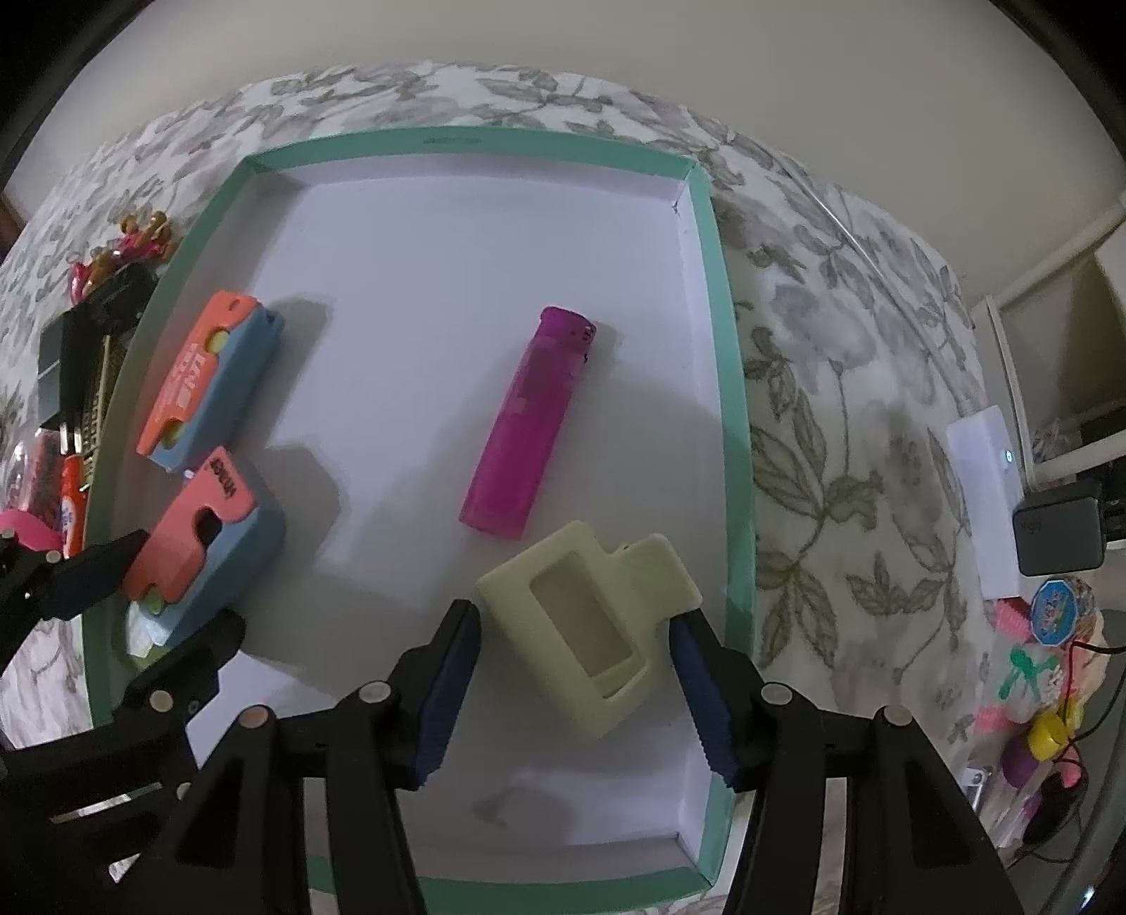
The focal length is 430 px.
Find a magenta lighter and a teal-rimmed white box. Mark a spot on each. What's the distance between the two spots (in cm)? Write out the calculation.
Magenta lighter: at (528, 423), depth: about 13.0 cm
Teal-rimmed white box: at (725, 395), depth: about 13.3 cm
Difference across the image: about 6.4 cm
Depth difference = 13.3 - 13.0 = 0.3 cm
Straight-line distance = sqrt(difference across the image^2 + depth difference^2) = sqrt(6.4^2 + 0.3^2) = 6.4 cm
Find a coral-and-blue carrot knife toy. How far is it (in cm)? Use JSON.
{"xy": [205, 543], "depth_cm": 9.8}
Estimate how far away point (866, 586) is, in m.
0.15
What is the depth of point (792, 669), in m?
0.14
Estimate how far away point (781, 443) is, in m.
0.16
